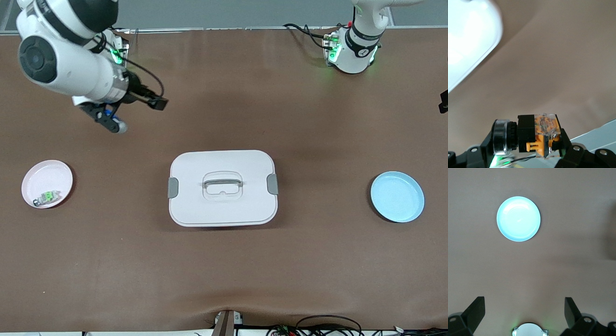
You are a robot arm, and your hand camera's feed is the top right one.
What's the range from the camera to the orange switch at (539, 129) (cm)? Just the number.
12.7
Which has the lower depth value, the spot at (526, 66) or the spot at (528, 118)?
spot at (528, 118)
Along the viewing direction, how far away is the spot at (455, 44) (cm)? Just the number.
30.7
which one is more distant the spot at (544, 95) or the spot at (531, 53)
spot at (544, 95)
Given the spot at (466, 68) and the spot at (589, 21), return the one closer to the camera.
spot at (466, 68)
